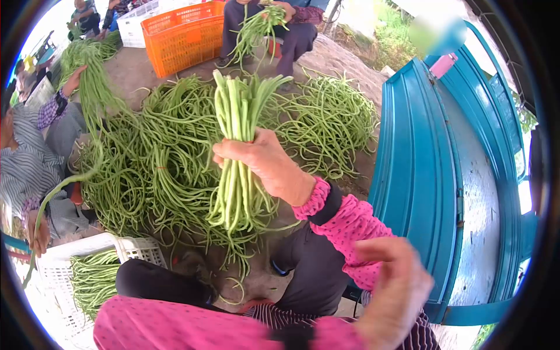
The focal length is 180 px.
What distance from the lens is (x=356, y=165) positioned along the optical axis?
91.1 cm

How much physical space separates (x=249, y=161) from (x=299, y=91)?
927mm

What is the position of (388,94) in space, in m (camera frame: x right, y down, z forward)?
(0.600, -0.383, 0.696)

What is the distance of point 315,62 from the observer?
1.155 meters

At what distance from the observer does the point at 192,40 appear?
74.9 centimetres

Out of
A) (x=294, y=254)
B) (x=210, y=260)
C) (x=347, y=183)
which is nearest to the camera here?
(x=294, y=254)

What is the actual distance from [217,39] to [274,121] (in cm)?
65.4

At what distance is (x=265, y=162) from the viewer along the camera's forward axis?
0.702 ft

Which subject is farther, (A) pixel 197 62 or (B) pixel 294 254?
(A) pixel 197 62

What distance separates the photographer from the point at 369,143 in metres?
0.960

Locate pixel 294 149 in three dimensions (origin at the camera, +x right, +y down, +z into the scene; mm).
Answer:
(127, -104, 884)

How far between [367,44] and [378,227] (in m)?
3.913

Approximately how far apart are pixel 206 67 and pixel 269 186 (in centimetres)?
101.6

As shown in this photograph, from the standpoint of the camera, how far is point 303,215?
0.234 meters

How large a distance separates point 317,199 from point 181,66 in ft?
3.570

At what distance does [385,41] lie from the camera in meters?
3.186

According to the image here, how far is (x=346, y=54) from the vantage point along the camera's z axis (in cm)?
142.6

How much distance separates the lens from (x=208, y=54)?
0.896 metres

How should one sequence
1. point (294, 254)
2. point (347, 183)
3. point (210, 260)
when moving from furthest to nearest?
point (347, 183), point (210, 260), point (294, 254)

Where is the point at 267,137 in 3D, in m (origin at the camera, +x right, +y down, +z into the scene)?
(-0.002, -0.044, 0.240)

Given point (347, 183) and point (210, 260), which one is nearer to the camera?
point (210, 260)

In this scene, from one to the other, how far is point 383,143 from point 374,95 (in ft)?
2.953
